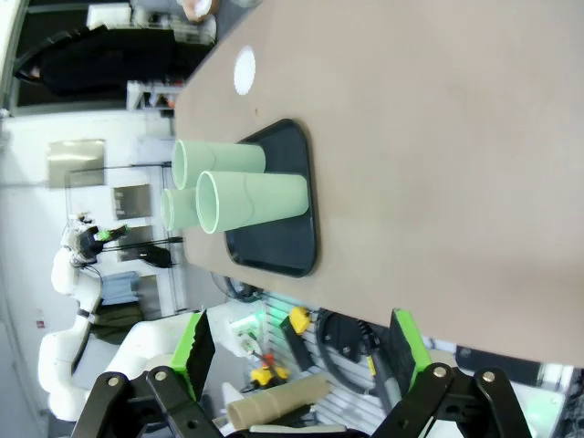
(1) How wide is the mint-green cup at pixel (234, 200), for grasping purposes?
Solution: approximately 7.0 centimetres
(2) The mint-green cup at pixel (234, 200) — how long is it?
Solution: approximately 16.9 centimetres
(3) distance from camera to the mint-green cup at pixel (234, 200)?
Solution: approximately 42.6 centimetres
